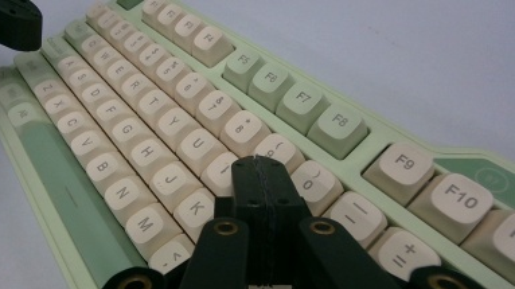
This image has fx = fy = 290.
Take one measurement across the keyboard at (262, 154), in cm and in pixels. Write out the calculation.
Actual span ≈ 22.1 cm
Opposite edges: (8, 155), (491, 154)
Span in the image = √((491 - 8)² + (155 - 154)²) = 483 px
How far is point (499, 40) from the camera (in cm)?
17.7
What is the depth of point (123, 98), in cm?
16.2
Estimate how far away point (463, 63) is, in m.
0.17
